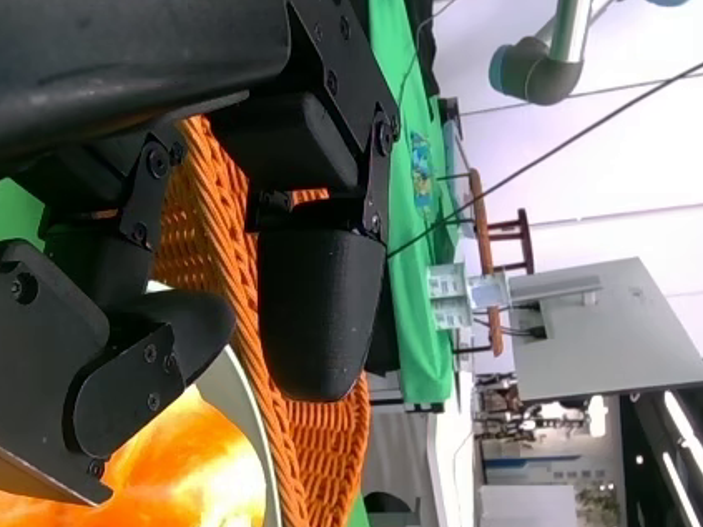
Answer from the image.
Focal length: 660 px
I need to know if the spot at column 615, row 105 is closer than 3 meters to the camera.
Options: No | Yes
Yes
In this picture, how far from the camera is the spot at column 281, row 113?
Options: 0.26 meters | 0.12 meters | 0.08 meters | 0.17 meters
0.12 meters
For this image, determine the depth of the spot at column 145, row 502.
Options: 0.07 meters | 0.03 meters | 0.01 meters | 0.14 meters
0.14 meters
